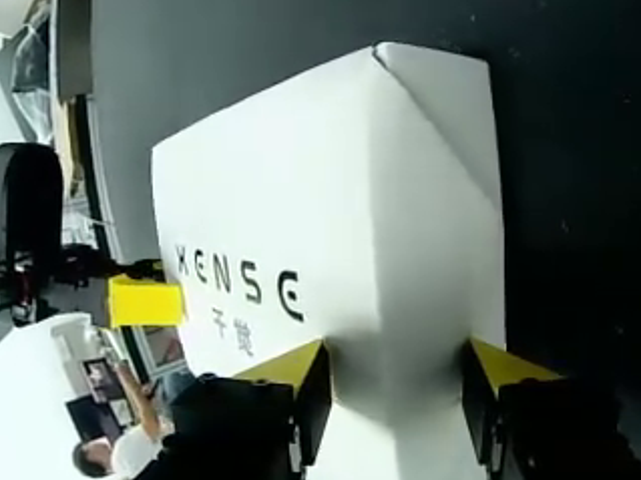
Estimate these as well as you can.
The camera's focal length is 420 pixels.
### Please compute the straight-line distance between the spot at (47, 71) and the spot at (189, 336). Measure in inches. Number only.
115.7

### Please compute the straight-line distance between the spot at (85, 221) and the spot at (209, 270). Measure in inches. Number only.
55.1

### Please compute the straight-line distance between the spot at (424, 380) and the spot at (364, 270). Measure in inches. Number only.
1.3

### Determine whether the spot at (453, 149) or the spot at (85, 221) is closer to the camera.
spot at (453, 149)

